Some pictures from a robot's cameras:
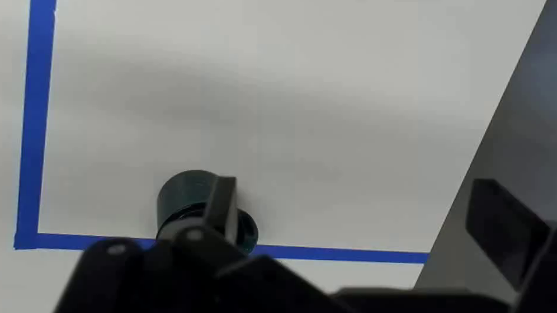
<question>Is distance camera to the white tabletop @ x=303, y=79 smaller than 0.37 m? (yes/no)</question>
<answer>No</answer>
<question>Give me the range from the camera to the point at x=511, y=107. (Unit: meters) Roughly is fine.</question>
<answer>About 1.04 m</answer>
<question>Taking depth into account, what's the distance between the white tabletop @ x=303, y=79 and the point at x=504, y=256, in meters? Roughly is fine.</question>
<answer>About 0.43 m</answer>
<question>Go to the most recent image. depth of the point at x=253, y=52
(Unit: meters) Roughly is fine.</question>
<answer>About 0.51 m</answer>
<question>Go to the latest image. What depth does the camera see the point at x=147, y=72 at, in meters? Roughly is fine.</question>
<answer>About 0.49 m</answer>
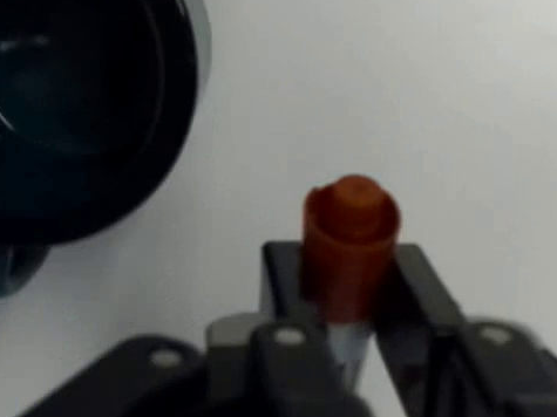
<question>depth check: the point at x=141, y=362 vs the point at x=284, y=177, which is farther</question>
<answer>The point at x=284, y=177</answer>
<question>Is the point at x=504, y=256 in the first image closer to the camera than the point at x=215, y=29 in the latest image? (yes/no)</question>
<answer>Yes</answer>
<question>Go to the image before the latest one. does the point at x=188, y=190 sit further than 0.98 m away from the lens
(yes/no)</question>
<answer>No</answer>
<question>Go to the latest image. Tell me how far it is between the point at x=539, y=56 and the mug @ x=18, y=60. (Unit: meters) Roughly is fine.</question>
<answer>About 0.19 m</answer>
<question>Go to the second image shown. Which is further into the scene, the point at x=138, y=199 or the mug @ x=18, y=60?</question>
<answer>The mug @ x=18, y=60</answer>
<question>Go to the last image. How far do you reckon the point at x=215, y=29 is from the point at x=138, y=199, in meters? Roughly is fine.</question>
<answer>About 0.11 m</answer>
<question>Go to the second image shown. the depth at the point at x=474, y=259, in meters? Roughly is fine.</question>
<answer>About 0.33 m</answer>
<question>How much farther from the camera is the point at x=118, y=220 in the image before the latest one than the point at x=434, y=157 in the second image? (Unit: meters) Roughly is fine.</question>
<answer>0.24 m</answer>
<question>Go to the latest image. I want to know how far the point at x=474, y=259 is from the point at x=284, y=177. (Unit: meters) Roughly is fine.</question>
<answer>About 0.08 m</answer>
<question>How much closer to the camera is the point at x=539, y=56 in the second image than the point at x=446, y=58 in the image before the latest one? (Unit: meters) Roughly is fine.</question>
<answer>0.27 m</answer>
